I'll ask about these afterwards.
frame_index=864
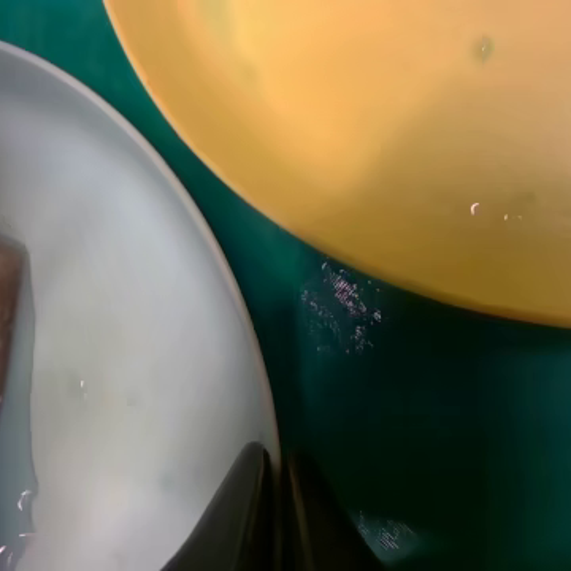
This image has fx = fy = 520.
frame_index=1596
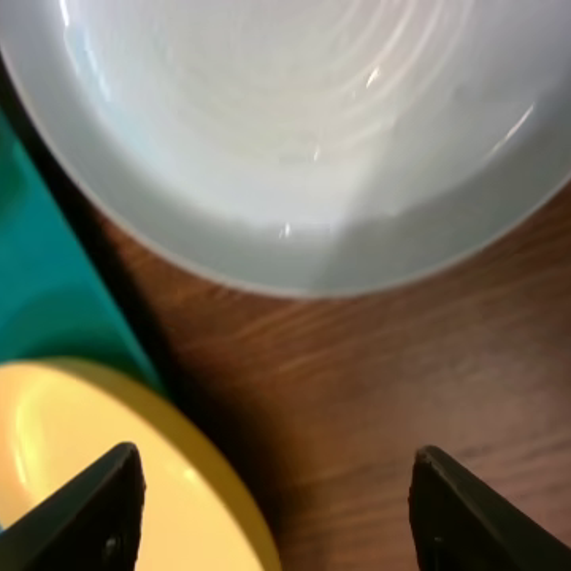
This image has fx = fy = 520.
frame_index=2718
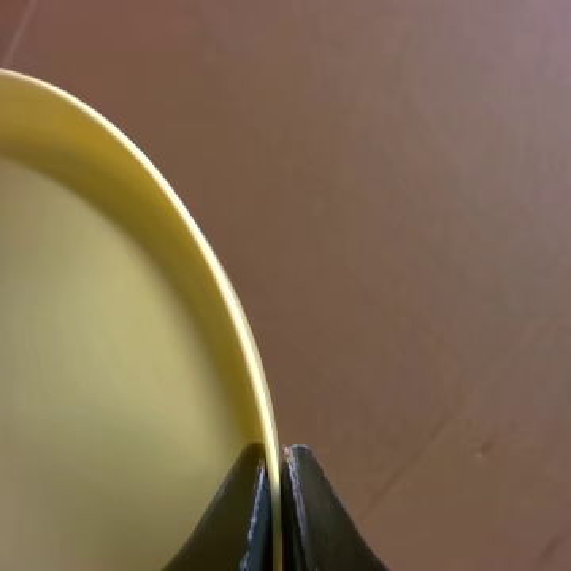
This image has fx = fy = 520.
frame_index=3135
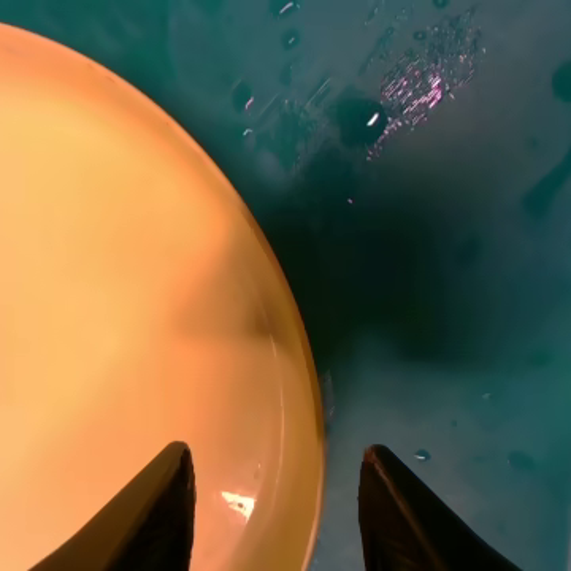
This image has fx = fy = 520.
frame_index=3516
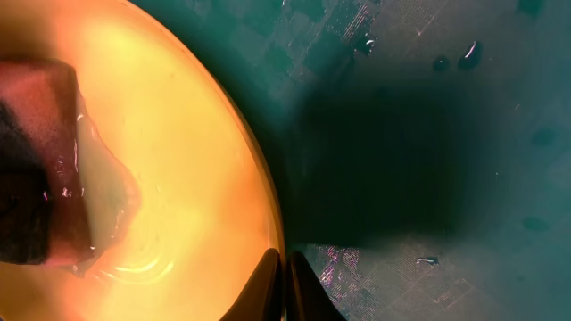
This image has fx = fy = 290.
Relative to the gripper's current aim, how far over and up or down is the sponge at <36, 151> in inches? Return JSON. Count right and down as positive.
{"right_in": -4.4, "down_in": -0.8}
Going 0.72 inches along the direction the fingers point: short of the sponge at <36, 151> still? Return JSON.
{"result": true}
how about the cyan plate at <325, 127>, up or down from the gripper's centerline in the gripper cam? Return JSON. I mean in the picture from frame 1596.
{"result": "up"}
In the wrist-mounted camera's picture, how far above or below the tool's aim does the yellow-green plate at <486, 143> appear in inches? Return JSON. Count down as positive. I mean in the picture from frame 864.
{"down_in": -2.2}
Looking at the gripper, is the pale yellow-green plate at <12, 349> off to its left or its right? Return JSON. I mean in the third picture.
{"result": "left"}
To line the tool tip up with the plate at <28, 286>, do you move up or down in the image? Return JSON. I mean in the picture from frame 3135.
{"result": "up"}
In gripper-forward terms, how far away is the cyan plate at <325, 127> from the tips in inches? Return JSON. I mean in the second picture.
{"result_in": 3.5}
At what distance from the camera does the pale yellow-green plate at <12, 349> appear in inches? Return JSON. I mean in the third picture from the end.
{"result_in": 5.1}
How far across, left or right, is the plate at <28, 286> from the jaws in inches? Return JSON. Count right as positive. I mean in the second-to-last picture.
{"right_in": -2.6}
